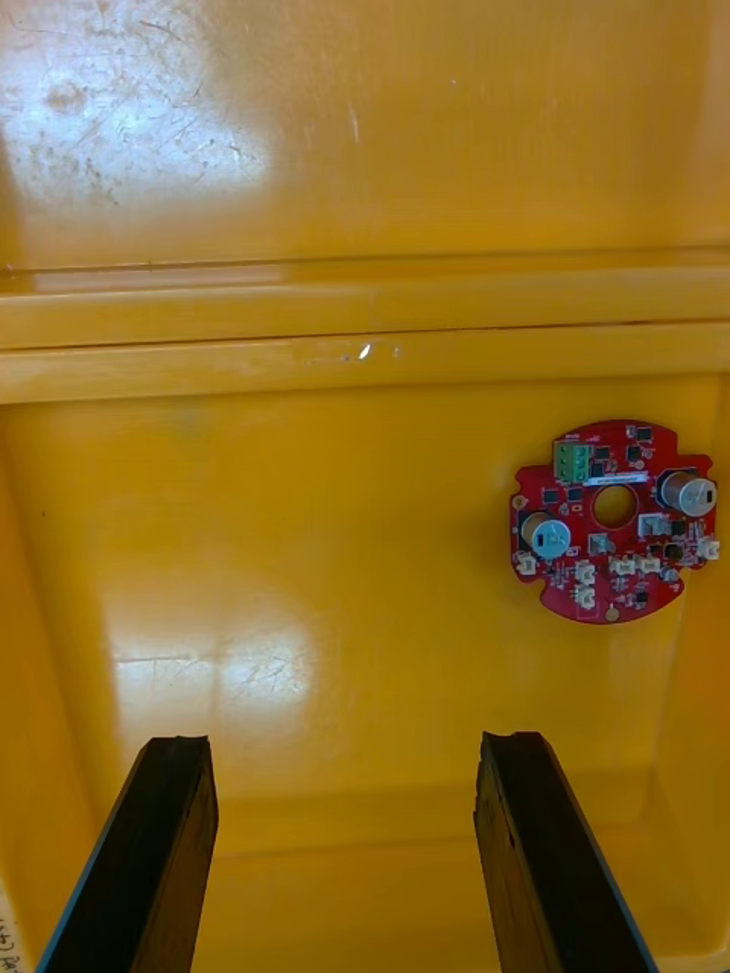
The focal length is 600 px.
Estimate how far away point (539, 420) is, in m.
0.25
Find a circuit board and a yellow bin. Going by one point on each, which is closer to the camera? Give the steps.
Circuit board: pixel (561, 525), depth ≈ 23.9 cm
Yellow bin: pixel (274, 367), depth ≈ 17.4 cm
Depths: 17.4 < 23.9
Answer: yellow bin
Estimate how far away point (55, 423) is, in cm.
23.9
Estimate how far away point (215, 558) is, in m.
0.26
